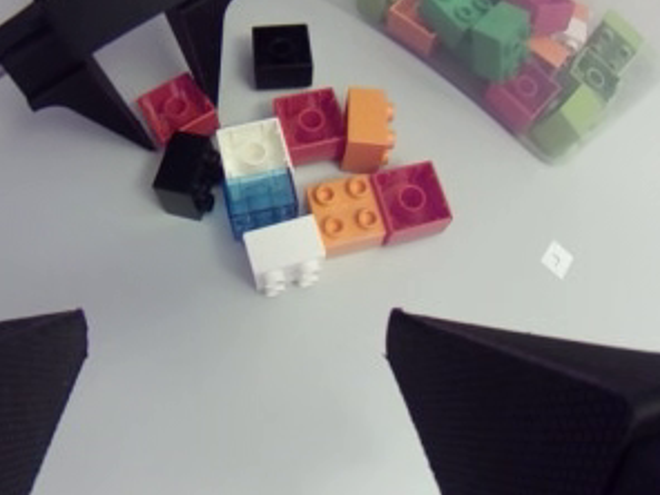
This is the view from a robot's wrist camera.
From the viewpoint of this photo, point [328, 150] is 250 mm away.
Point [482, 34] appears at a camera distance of 231 mm.
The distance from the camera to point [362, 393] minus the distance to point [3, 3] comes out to -62 mm.
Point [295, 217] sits 227 mm from the camera.
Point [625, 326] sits 246 mm from the camera.
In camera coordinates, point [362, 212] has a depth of 230 mm.
